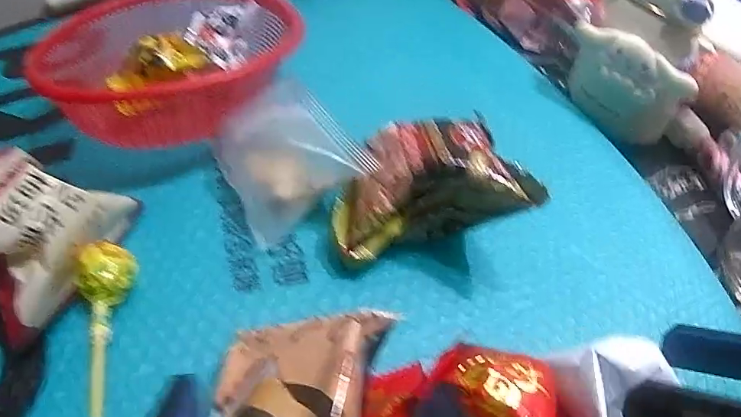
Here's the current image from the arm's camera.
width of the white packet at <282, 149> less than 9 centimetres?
Yes
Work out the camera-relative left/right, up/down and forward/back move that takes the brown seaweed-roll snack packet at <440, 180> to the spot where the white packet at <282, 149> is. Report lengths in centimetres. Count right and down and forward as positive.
-6.9, -1.8, 2.3
